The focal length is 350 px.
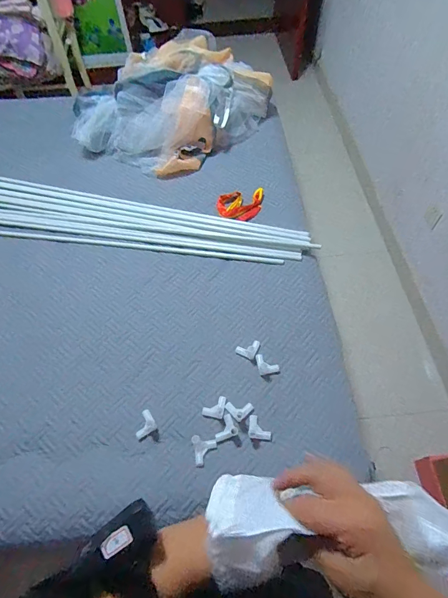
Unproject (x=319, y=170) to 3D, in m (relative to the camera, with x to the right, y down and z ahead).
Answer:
(0.661, -0.885, 2.433)

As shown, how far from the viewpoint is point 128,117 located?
1.351 meters

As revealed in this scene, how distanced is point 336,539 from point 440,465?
4.038ft

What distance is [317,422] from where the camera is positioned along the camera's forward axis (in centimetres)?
87.7

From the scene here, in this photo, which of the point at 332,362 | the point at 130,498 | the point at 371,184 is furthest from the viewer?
the point at 371,184

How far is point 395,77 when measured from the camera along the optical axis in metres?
1.782

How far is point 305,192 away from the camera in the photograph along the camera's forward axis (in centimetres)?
247.5

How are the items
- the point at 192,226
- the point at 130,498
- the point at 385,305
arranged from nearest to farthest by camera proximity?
1. the point at 130,498
2. the point at 192,226
3. the point at 385,305

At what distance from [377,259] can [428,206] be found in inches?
13.57

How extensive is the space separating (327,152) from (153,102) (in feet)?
4.745

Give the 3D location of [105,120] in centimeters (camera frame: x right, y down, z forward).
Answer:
(-47.1, -70.8, 139.6)

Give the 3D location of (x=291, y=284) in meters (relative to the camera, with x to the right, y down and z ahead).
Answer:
(0.211, -0.046, 1.100)

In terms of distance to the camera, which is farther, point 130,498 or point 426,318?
point 426,318

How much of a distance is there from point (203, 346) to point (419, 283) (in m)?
1.077

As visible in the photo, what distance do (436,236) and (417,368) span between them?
0.545 metres

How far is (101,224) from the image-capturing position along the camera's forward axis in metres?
1.299

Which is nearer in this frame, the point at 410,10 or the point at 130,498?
the point at 130,498

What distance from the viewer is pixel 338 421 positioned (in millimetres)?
872

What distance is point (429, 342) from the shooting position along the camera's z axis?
1484 millimetres

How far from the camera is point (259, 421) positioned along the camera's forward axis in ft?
2.893

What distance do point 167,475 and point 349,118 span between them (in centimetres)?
219.7

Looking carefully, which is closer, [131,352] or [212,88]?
[131,352]

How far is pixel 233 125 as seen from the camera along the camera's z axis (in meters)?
1.430
